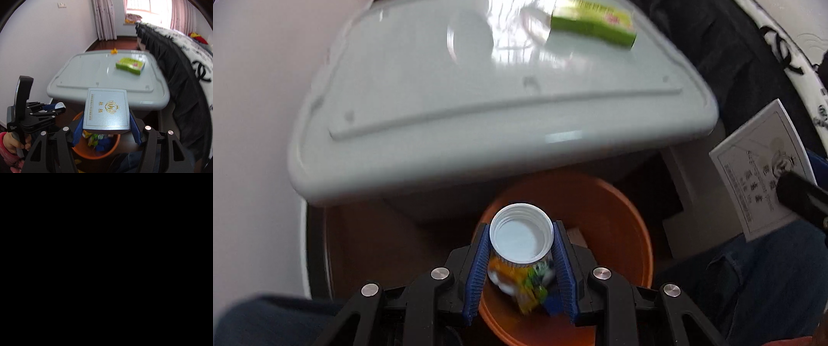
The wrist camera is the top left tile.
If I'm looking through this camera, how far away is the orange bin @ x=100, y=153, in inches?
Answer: The orange bin @ x=100, y=153 sits about 16 in away.
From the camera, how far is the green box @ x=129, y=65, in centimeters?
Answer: 39 cm.
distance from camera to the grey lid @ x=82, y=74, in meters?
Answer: 0.43 m, roughly.
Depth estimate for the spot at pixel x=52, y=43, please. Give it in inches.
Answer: Looks like 23 in.
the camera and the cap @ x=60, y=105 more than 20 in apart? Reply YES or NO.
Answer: NO
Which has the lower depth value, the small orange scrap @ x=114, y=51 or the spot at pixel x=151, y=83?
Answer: The spot at pixel x=151, y=83 is nearer the lens.
